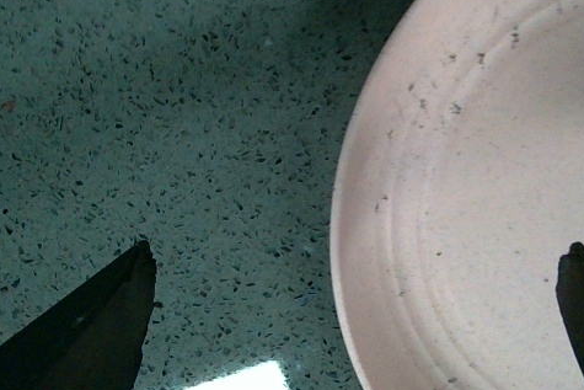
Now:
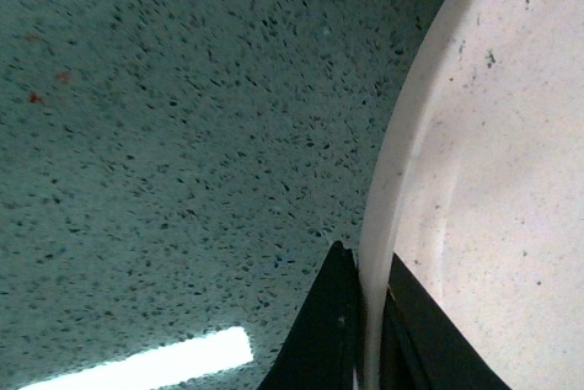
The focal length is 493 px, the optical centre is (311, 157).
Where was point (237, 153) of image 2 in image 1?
[185, 172]
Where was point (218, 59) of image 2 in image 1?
[160, 78]
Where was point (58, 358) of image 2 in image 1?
out of view
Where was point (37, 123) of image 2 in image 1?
out of view
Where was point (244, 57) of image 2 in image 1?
[185, 74]
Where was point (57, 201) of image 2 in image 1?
[8, 231]
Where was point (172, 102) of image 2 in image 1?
[117, 124]
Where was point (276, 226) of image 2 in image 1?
[230, 247]
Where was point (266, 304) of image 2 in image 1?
[225, 330]
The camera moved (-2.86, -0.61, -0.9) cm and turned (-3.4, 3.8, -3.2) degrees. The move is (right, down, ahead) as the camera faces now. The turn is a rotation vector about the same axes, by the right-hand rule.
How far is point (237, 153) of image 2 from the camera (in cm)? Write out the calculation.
Same point in image 1: (185, 172)
Lens distortion: small
Without the rotation = (185, 172) rotated by (3.4, -3.8, 3.2) degrees = (150, 135)
Parallax in x = 150 - 237 = -87 px
Pixels from centre = 150 - 311 = -161 px
Depth = (focal length * move right - pixels from centre * move ahead) / parallax = (493 * (-2.86) - (-161) * (-0.9)) / (-87) = (-1409.98 - 144.9) / (-87) = -1554.88 / (-87) = 17.9 cm
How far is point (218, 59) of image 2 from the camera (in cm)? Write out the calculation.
Same point in image 1: (160, 78)
Lens distortion: small
Without the rotation = (160, 78) rotated by (3.4, -3.8, 3.2) degrees = (127, 36)
Parallax in x = 127 - 218 = -91 px
Pixels from centre = 127 - 311 = -184 px
Depth = (focal length * move right - pixels from centre * move ahead) / parallax = (493 * (-2.86) - (-184) * (-0.9)) / (-91) = (-1409.98 - 165.6) / (-91) = -1575.58 / (-91) = 17.3 cm
